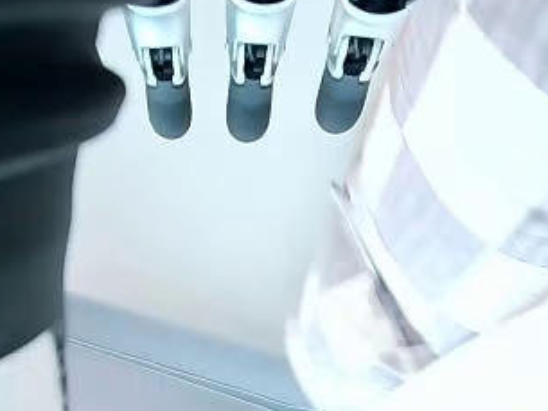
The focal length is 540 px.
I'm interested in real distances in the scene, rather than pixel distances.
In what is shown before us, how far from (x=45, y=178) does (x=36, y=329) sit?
0.026 m

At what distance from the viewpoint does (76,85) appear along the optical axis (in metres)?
0.063

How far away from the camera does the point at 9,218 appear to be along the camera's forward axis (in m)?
0.064

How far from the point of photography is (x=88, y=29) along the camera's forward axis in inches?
2.49

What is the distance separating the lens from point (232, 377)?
3.612 feet

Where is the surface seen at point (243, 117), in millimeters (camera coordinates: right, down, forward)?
(-14, -38, 239)

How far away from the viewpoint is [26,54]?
2.27 inches

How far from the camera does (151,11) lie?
14.3 centimetres

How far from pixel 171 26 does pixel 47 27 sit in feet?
0.314

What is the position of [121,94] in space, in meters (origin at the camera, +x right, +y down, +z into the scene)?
(-0.020, -0.014, 0.070)

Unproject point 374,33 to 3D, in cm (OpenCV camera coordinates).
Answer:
(2.4, -4.2, 14.1)

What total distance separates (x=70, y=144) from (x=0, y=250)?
0.016 meters

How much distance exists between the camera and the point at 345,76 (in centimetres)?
16.7

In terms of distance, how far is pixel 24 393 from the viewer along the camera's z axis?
0.090 m

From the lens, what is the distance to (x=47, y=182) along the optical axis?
67 mm
